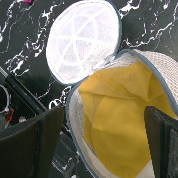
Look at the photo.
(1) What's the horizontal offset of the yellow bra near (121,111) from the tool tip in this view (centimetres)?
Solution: Right by 1.9 cm.
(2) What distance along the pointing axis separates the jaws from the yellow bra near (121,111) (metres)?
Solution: 0.015 m.
